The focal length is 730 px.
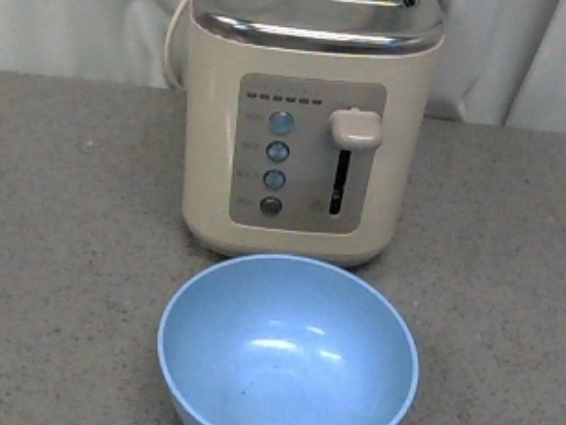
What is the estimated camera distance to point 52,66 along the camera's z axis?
2.254 feet

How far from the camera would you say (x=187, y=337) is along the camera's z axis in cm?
40.5

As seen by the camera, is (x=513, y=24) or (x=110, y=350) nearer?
(x=110, y=350)

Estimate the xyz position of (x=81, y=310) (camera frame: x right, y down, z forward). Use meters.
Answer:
(-0.127, 0.062, 0.457)

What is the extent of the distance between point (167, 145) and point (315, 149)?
0.701ft

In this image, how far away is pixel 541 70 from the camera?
662 millimetres

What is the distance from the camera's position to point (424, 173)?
24.85 inches

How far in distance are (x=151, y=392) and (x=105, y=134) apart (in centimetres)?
27.7

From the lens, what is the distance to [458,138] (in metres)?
0.68

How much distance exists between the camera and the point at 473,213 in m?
0.59

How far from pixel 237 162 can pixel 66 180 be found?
0.18m

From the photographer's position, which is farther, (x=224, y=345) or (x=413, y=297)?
(x=413, y=297)

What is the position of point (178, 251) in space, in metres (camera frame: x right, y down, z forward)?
(-0.073, 0.027, 0.510)

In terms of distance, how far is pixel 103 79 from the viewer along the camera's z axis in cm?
69.6

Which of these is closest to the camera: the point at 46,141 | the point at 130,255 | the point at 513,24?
the point at 130,255

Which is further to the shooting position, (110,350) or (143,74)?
(143,74)

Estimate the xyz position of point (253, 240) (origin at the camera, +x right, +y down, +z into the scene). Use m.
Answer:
(-0.020, 0.018, 0.480)

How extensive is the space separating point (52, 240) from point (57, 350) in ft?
0.33

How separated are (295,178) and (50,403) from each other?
0.631 feet

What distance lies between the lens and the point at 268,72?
0.41 m

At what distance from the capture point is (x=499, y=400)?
44.7 cm

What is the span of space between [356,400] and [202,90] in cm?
19.7

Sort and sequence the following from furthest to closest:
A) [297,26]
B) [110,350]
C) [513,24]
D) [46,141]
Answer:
[513,24], [46,141], [110,350], [297,26]
